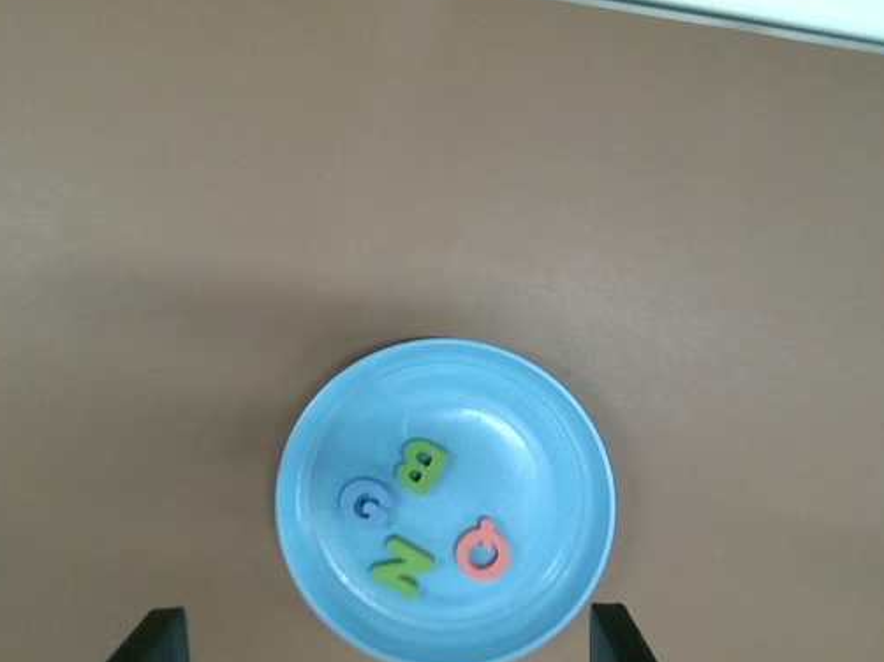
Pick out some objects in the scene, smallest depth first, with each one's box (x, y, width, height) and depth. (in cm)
red letter: [456, 518, 56, 63]; 41.1 cm
green letter: [370, 535, 65, 62]; 41.5 cm
green letter: [396, 438, 51, 57]; 41.6 cm

